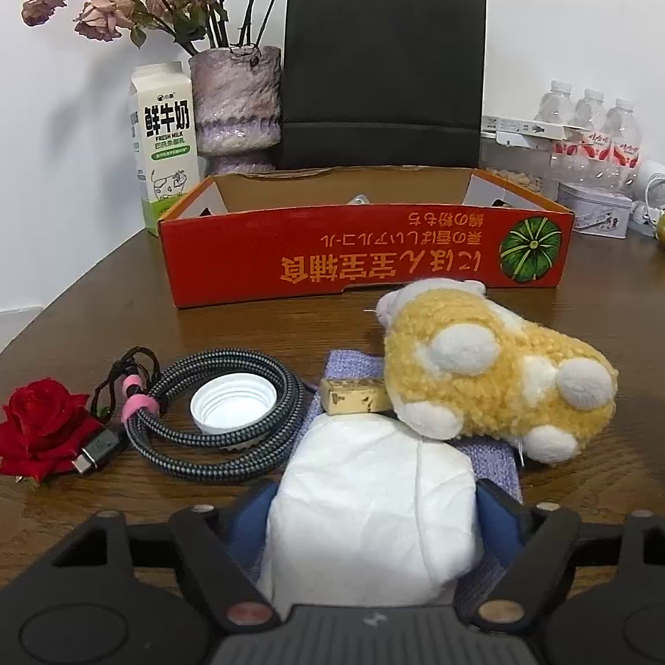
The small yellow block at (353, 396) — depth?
Close to 7.3 inches.
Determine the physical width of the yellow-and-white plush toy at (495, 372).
roughly 2.0 inches
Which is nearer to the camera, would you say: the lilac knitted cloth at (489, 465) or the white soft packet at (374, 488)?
The white soft packet is closer.
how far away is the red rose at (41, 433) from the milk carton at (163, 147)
Best guess: 16.8 inches.
